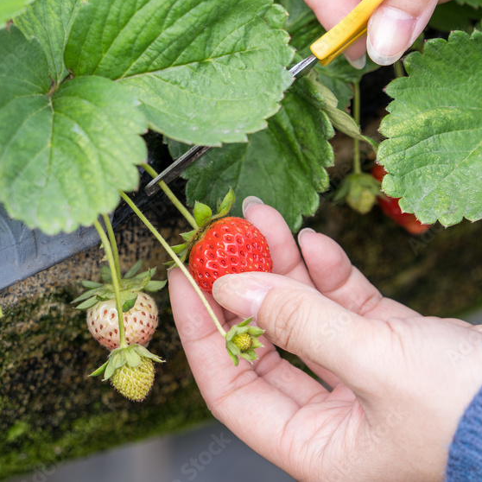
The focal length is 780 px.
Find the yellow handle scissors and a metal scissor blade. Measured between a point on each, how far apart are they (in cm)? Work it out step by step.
Yellow handle scissors: pixel (354, 22), depth ≈ 32.1 cm
Metal scissor blade: pixel (202, 149), depth ≈ 31.9 cm
Offset across the image ≈ 8.2 cm
Depth offset = 32.1 − 31.9 = 0.2 cm
Straight-line distance = √(offset across the image² + depth offset²) = √(8.2² + 0.2²) = 8.2 cm
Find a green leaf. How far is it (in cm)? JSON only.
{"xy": [186, 45], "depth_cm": 29.6}
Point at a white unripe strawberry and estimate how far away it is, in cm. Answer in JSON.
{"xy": [131, 321], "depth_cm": 31.2}
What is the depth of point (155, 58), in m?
0.294
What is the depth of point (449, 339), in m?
0.299
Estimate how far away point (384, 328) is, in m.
0.302
